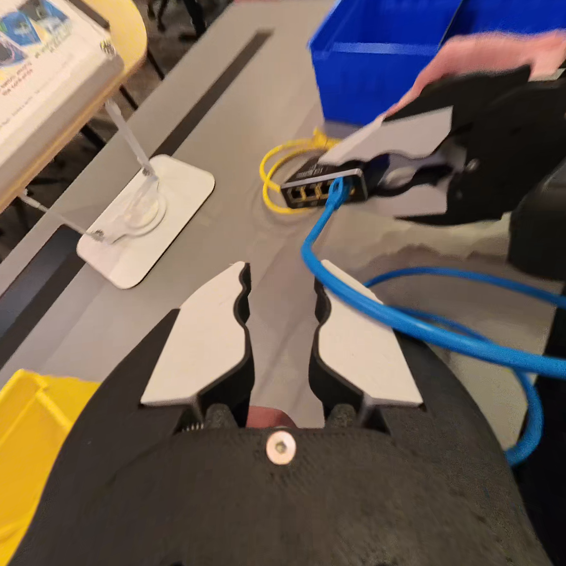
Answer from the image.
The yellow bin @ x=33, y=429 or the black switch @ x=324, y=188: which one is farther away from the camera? yellow bin
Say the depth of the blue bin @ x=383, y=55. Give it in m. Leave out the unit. 0.262
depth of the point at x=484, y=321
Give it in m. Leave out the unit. 0.237
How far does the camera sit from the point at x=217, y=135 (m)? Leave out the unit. 0.430
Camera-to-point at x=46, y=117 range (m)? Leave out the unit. 0.219
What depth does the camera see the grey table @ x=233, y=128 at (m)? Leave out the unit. 0.428
